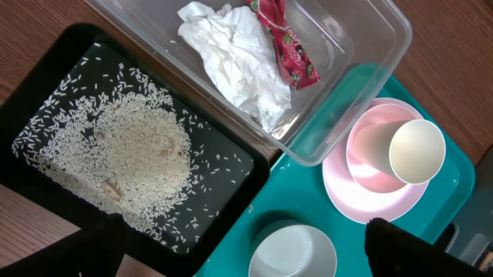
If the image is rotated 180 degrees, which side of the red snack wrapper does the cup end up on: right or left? left
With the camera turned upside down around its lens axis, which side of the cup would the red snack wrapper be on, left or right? right
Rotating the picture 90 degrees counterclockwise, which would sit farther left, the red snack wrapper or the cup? the red snack wrapper
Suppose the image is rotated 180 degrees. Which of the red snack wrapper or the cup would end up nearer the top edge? the cup
